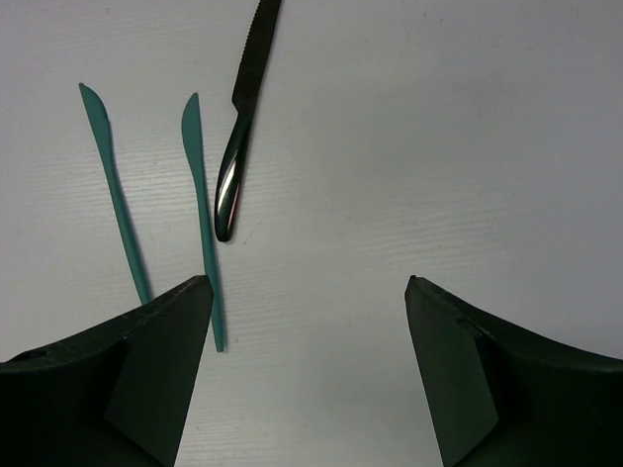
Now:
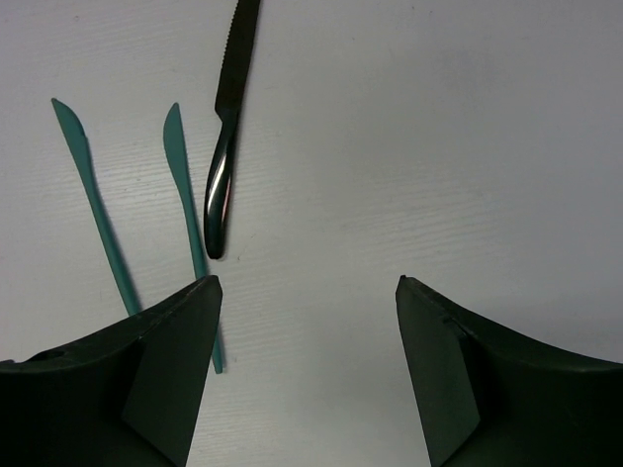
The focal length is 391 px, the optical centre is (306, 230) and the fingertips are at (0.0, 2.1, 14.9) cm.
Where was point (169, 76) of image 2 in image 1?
[191, 68]
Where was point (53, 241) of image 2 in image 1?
[71, 217]
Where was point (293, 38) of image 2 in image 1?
[309, 37]
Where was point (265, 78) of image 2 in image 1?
[281, 74]
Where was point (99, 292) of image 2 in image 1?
[111, 268]
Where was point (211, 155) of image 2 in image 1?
[225, 144]
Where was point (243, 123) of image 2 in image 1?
[258, 115]
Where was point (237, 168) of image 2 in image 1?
[250, 157]
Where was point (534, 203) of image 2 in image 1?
[534, 207]
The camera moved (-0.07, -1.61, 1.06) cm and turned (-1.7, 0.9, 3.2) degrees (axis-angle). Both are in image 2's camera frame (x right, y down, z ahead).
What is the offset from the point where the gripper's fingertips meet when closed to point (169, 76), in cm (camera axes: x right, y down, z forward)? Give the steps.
In image 1: (191, 68)
Lens distortion: small
Without the rotation = (191, 68) rotated by (1.7, -0.9, -3.2) degrees = (173, 60)
Disparity in y = 60 − 76 = -16 px
Pixels from centre = 60 − 230 = -170 px
Depth = (focal length × move down − pixels from centre × move ahead) ÷ disparity = (391 × (-1.61) − (-170) × 1.06) ÷ (-16) = (-629.51 − (-180.2)) ÷ (-16) = -449.31 ÷ (-16) = 28.1 cm
Right of the camera = (x − centre x) × depth ÷ focal length = (169 − 306) × 28.1 ÷ 391 = -9.8 cm
Down from the camera = (y − centre y) × depth ÷ focal length = (76 − 230) × 28.1 ÷ 391 = -11.1 cm
From the fingertips = (right, down, depth) − fingertips = (-9.8, -11.1, 28.1) − (0.0, 2.1, 14.9) = (-9.8, -13.2, 13.2) cm
Between the fingers? no
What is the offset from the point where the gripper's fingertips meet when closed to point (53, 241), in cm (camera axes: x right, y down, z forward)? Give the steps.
In image 1: (71, 217)
Lens distortion: small
Without the rotation = (71, 217) rotated by (1.7, -0.9, -3.2) degrees = (62, 219)
Disparity in y = 219 − 241 = -22 px
Pixels from centre = 219 − 230 = -11 px
Depth = (focal length × move down − pixels from centre × move ahead) ÷ disparity = (391 × (-1.61) − (-11) × 1.06) ÷ (-22) = (-629.51 − (-11.66)) ÷ (-22) = -617.85 ÷ (-22) = 28.1 cm
Right of the camera ≈ -18.4 cm
Down from the camera ≈ 0.8 cm
From the fingertips = (right, down, depth) − fingertips = (-18.4, 0.8, 28.1) − (0.0, 2.1, 14.9) = (-18.4, -1.3, 13.2) cm
Between the fingers? no
